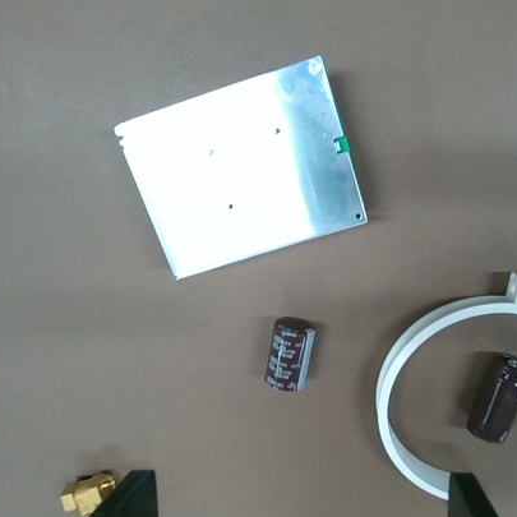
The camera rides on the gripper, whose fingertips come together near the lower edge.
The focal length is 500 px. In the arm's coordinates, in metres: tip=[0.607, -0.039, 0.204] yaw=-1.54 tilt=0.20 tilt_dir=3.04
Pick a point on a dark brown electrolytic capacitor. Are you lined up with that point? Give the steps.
Dark brown electrolytic capacitor: pixel (501, 395)
Spot straight below the gripper: (326, 316)
Gap right in the image ≈ 0.124 m
Gap up in the image ≈ -0.053 m
Image right, in the arm's axes = (cos(yaw), sin(yaw)) = (cos(-1.54), sin(-1.54)) = (0.031, -1.000)
Image up, in the arm's axes = (-sin(yaw), cos(yaw)) = (1.000, 0.031)
Move = gap right × image right + gap up × image up = 0.124 × (0.031, -1.000) + (-0.053) × (1.000, 0.031) = (-0.049, -0.126) m
Goal = tip + move = (0.607, -0.039) + (-0.049, -0.126) = (0.558, -0.165) m
Length of the move = √((-0.049)² + (-0.126)²) = 0.135 m
Lined up (within 0.02 m)? 0.135 ≥ 0.02, so no
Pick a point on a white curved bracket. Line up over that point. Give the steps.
White curved bracket: pixel (433, 479)
Spot straight below the gripper: (326, 316)
Gap right in the image ≈ 0.081 m
Gap up in the image ≈ -0.132 m
Image right, in the arm's axes = (cos(yaw), sin(yaw)) = (cos(-1.54), sin(-1.54)) = (0.031, -1.000)
Image up, in the arm's axes = (-sin(yaw), cos(yaw)) = (1.000, 0.031)
Move = gap right × image right + gap up × image up = 0.081 × (0.031, -1.000) + (-0.132) × (1.000, 0.031) = (-0.129, -0.085) m
Goal = tip + move = (0.607, -0.039) + (-0.129, -0.085) = (0.478, -0.124) m
Length of the move = √((-0.129)² + (-0.085)²) = 0.154 m
Lined up to begin with (within 0.02 m)? 0.154 ≥ 0.02, so no
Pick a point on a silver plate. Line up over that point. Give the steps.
Silver plate: pixel (243, 169)
Spot straight below the gripper: (326, 316)
Gap right in the image ≈ -0.047 m
Gap up in the image ≈ 0.105 m
Image right, in the arm's axes = (cos(yaw), sin(yaw)) = (cos(-1.54), sin(-1.54)) = (0.031, -1.000)
Image up, in the arm's axes = (-sin(yaw), cos(yaw)) = (1.000, 0.031)
Move = gap right × image right + gap up × image up = -0.047 × (0.031, -1.000) + 0.105 × (1.000, 0.031) = (0.104, 0.050) m
Goal = tip + move = (0.607, -0.039) + (0.104, 0.050) = (0.711, 0.011) m
Length of the move = √(0.104² + 0.050²) = 0.115 m
Lined up to begin with (within 0.02 m)? 0.115 ≥ 0.02, so no
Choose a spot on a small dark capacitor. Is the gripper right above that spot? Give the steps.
Small dark capacitor: pixel (294, 335)
Spot straight below the gripper: (326, 316)
Gap right in the image ≈ -0.021 m
Gap up in the image ≈ -0.005 m
Image right, in the arm's axes = (cos(yaw), sin(yaw)) = (cos(-1.54), sin(-1.54)) = (0.031, -1.000)
Image up, in the arm's axes = (-sin(yaw), cos(yaw)) = (1.000, 0.031)
Move = gap right × image right + gap up × image up = -0.021 × (0.031, -1.000) + (-0.005) × (1.000, 0.031) = (-0.006, 0.021) m
Goal = tip + move = (0.607, -0.039) + (-0.006, 0.021) = (0.601, -0.018) m
Length of the move = √((-0.006)² + 0.021²) = 0.022 m
Lined up (within 0.02 m)? 0.022 ≥ 0.02, so no
